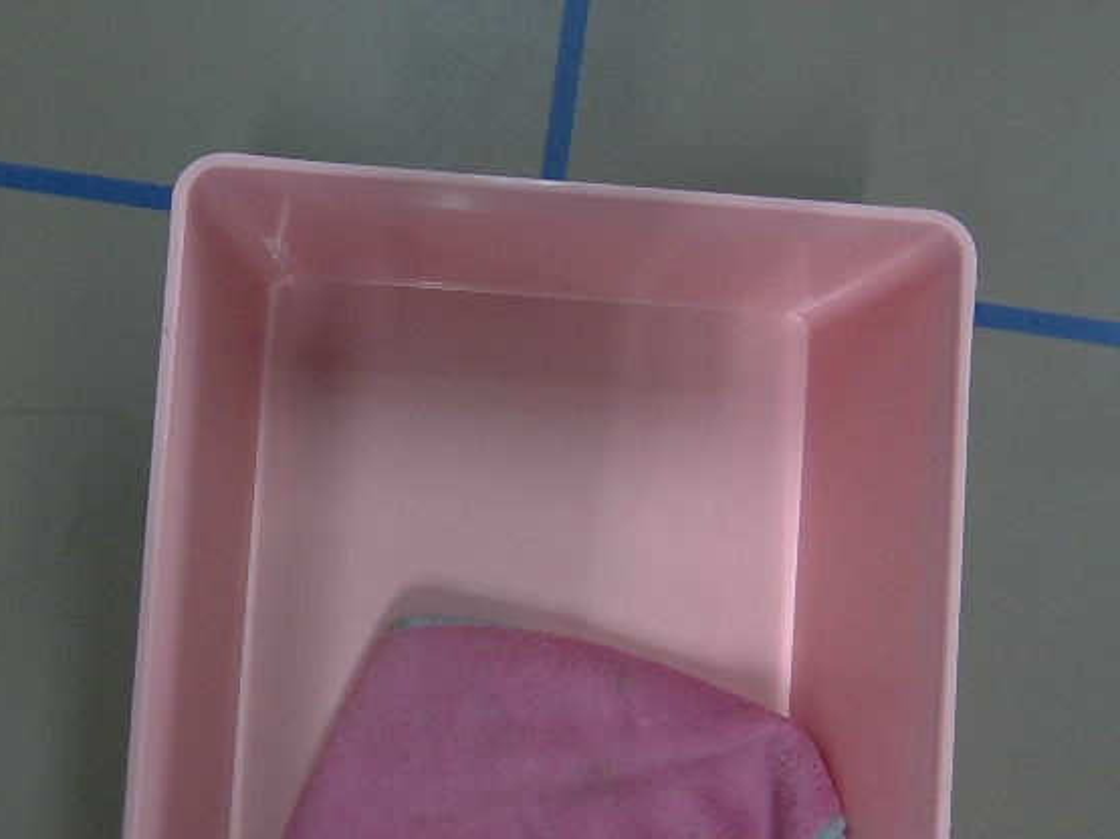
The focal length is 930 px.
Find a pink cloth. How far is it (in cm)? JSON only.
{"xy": [555, 789], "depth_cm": 36.0}
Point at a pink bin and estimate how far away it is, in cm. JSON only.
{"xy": [545, 224], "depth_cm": 30.9}
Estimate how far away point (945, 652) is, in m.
0.283
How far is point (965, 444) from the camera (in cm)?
28.6
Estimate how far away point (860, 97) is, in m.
0.391
